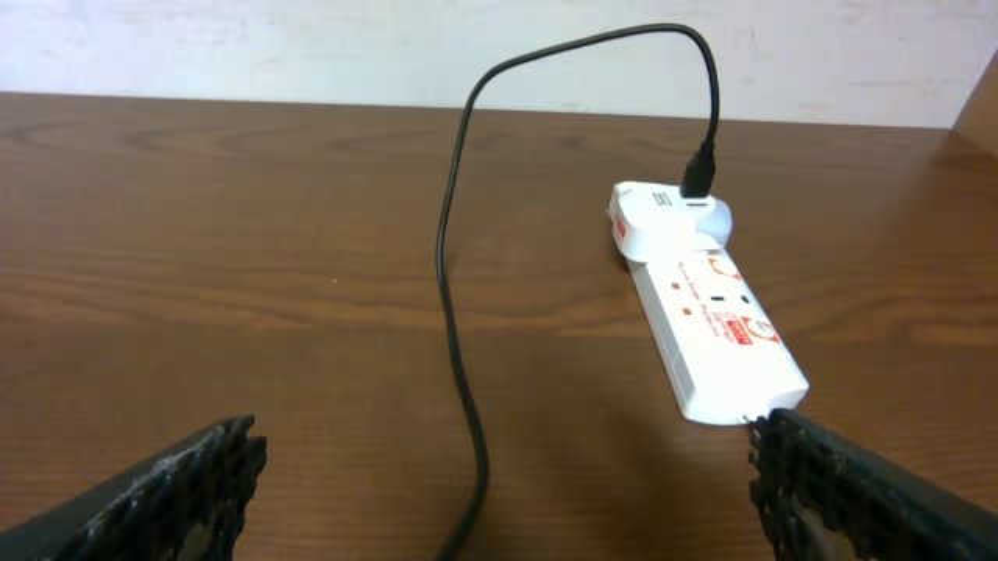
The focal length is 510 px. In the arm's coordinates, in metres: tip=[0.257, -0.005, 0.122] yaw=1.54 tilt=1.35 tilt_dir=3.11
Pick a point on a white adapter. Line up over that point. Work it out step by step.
White adapter: at (736, 379)
Spot straight below the gripper: below the picture
Error right in the picture ≈ 0.122 m
Error up in the picture ≈ 0.117 m
Picture right, in the arm's axes = (cos(yaw), sin(yaw)) = (cos(1.54), sin(1.54)) = (0.031, 1.000)
Picture up, in the arm's axes = (-sin(yaw), cos(yaw)) = (-1.000, 0.031)
Move = error right × picture right + error up × picture up = 0.122 × (0.031, 1.000) + 0.117 × (-1.000, 0.031) = (-0.113, 0.126) m
Target = tip + move = (0.257, -0.005) + (-0.113, 0.126) = (0.144, 0.121) m
Distance to move = √((-0.113)² + 0.126²) = 0.169 m
Lined up to begin with (within 0.02 m)? 0.169 ≥ 0.02, so no
